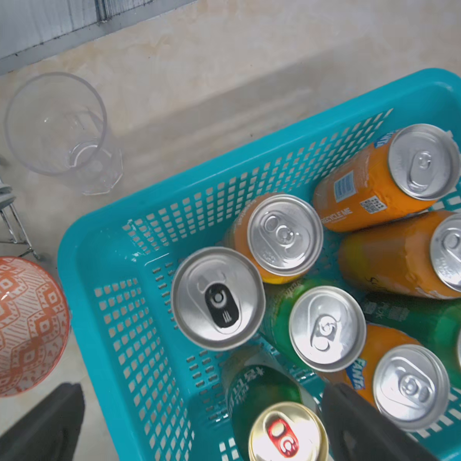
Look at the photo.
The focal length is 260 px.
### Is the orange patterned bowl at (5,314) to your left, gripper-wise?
Yes.

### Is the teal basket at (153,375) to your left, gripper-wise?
Yes.

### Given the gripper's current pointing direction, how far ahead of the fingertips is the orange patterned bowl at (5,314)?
It's 14.8 centimeters.

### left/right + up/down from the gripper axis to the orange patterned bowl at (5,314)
Move 20.0 centimeters left and 9.6 centimeters down.

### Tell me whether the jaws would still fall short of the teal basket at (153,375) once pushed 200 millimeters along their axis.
No.

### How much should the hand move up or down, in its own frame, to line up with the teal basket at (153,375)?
Move 11.9 centimeters down.

